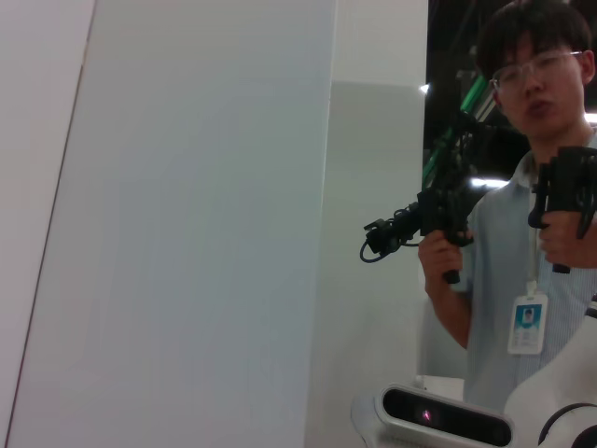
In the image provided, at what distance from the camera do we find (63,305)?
2.559 ft

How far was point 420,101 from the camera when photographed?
2.109 m

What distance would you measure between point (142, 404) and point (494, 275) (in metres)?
0.687

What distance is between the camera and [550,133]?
1.002 metres

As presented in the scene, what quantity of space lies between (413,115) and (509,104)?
1103 millimetres

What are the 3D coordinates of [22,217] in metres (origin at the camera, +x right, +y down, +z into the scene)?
(-0.345, -0.011, 0.734)

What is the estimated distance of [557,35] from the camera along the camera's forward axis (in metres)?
0.957

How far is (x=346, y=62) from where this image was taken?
6.993 ft

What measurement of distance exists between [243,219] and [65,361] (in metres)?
0.305

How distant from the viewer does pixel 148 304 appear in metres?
0.786

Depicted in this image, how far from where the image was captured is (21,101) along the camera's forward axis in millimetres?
715

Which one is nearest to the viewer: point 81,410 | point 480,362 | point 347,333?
point 81,410

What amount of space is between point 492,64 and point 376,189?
102.2 centimetres

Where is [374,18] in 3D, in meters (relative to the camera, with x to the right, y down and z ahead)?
(0.316, -0.802, 2.200)

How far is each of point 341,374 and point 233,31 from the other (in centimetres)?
123.5

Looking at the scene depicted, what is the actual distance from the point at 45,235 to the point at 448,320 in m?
0.751

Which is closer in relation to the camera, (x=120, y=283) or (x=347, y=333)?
(x=120, y=283)

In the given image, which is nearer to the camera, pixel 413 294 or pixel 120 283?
pixel 120 283

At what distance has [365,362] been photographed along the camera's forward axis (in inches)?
72.92

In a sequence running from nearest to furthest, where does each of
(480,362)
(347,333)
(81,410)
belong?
(81,410), (480,362), (347,333)

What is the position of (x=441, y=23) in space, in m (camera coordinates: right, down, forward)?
(1.228, -1.668, 4.711)

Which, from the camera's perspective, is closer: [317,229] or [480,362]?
[317,229]

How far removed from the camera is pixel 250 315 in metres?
0.792
